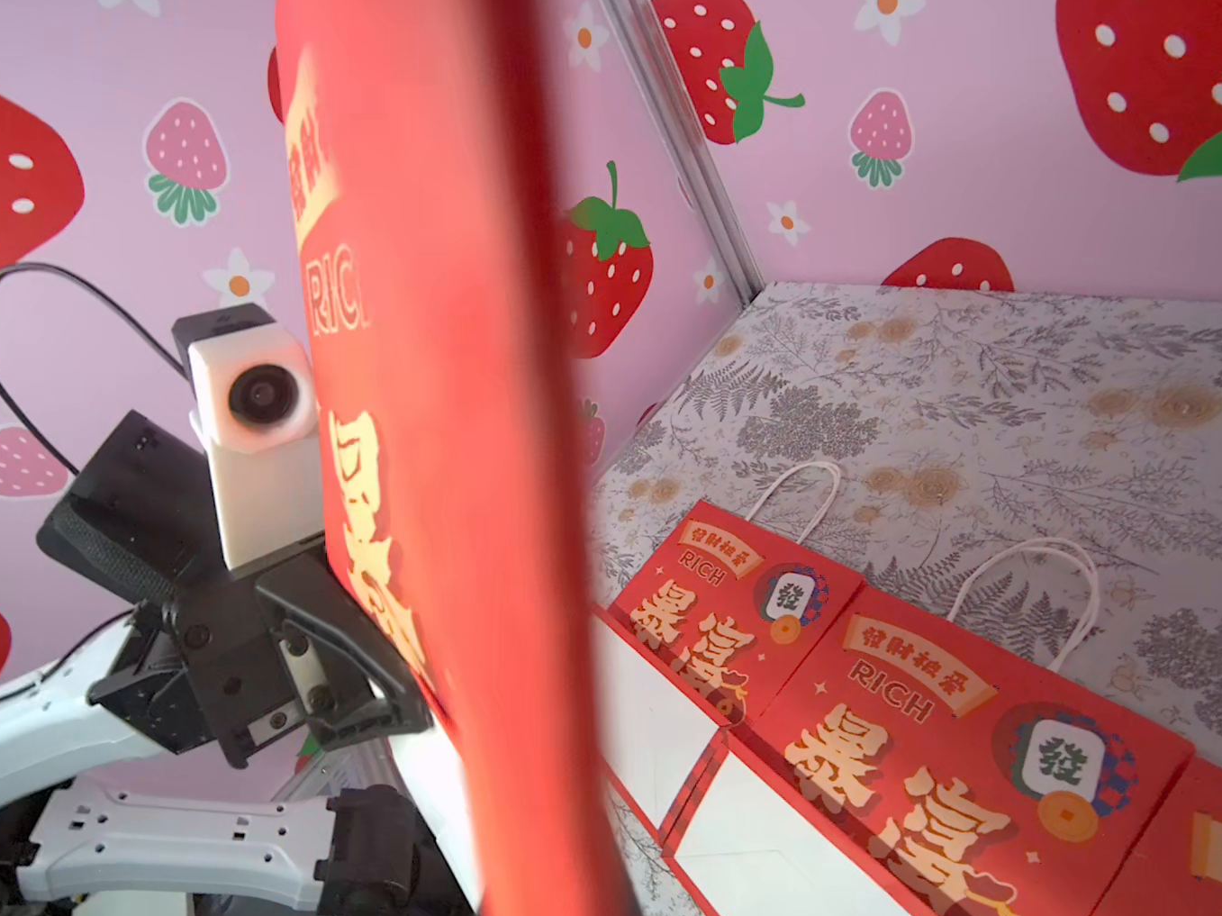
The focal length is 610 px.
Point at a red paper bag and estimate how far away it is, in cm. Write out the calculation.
Pixel: (998, 782)
Endpoints: (888, 867), (1016, 656)
Span in the image = √((1016 − 888)² + (867 − 656)²) = 247 px
Physical span ≈ 15.9 cm
Distance from the camera = focal length × physical span ÷ span in the image = 610 × 15.9 ÷ 247 = 39.3 cm
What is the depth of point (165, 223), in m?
0.57
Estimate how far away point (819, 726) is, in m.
0.47
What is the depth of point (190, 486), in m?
0.26
